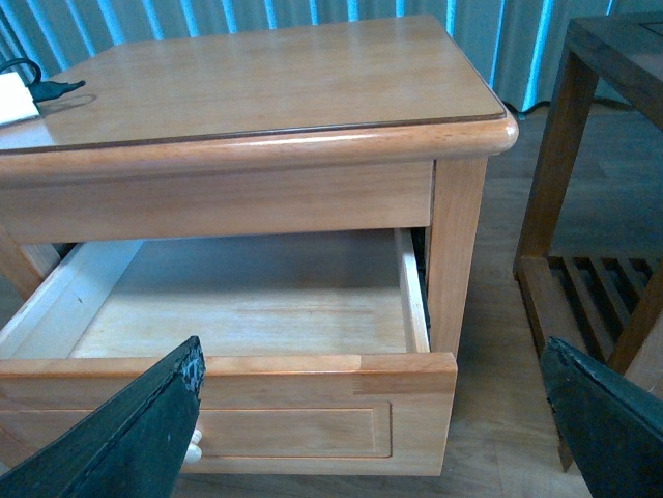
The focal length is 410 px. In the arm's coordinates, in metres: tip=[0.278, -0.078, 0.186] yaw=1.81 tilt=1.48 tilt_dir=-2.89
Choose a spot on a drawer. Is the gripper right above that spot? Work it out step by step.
Drawer: pixel (325, 383)
Spot straight below the gripper: below the image
Offset right in the image ≈ -0.027 m
Offset up in the image ≈ 0.089 m
Image right, in the arm's axes = (cos(yaw), sin(yaw)) = (cos(1.81), sin(1.81)) = (-0.237, 0.972)
Image up, in the arm's axes = (-sin(yaw), cos(yaw)) = (-0.972, -0.237)
Move = offset right * image right + offset up * image up = -0.027 * (-0.237, 0.972) + 0.089 * (-0.972, -0.237) = (-0.080, -0.047) m
New position = tip + move = (0.278, -0.078) + (-0.080, -0.047) = (0.198, -0.125) m
Distance to move = sqrt((-0.080)^2 + (-0.047)^2) = 0.093 m
Lined up (within 0.02 m)? 0.093 >= 0.02, so no
